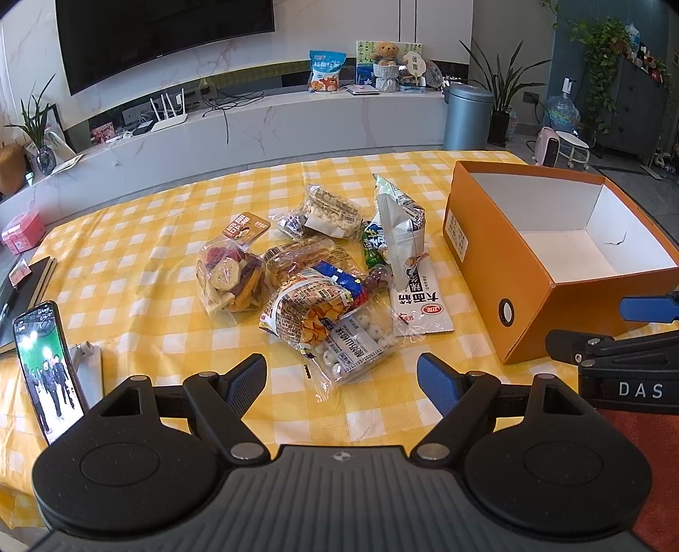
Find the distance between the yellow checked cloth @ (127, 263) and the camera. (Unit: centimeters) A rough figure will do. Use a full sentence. Seen from the camera, the yellow checked cloth @ (127, 263) lies at a depth of 41 centimeters.
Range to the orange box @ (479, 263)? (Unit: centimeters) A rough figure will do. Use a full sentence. Measured from the camera, the orange box @ (479, 263) is 31 centimeters away.
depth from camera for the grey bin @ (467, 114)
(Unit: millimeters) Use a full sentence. The distance from the camera to the grey bin @ (467, 114) is 1342 millimeters.
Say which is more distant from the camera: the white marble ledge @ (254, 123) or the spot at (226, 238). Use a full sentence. Ranking the white marble ledge @ (254, 123) and the spot at (226, 238) by depth, the farther comes out as the white marble ledge @ (254, 123).
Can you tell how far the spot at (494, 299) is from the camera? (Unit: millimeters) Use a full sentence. The depth of the spot at (494, 299) is 289 millimeters.
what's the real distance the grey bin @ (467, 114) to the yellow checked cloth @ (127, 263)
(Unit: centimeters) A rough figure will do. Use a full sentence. Taking depth into account, the grey bin @ (467, 114) and the yellow checked cloth @ (127, 263) are 158 centimeters apart.
